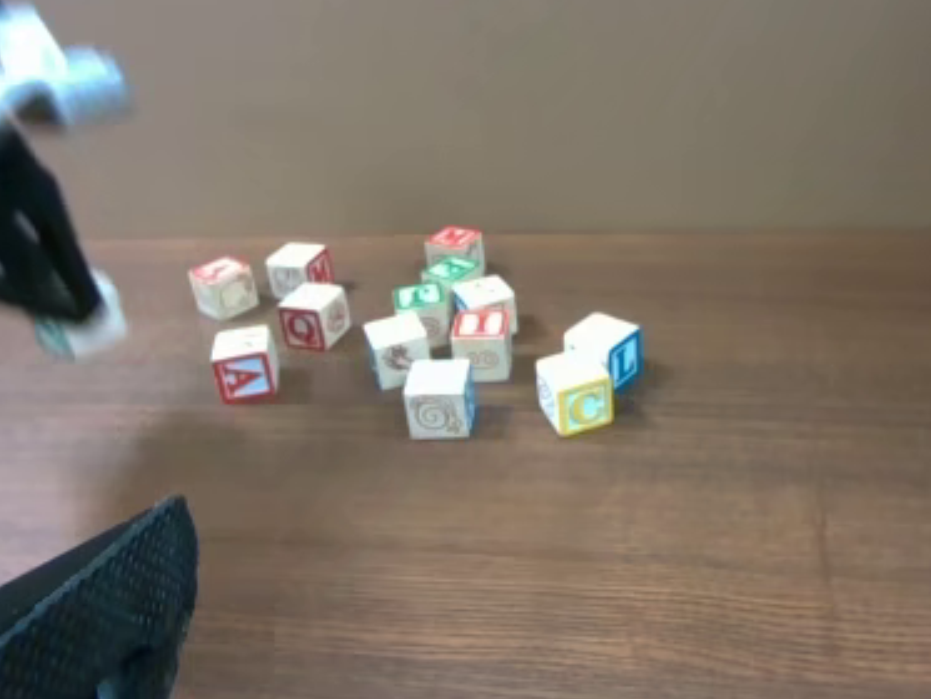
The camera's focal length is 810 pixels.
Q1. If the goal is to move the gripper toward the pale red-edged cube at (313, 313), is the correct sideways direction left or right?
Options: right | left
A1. left

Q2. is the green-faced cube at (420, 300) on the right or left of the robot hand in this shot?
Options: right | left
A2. left

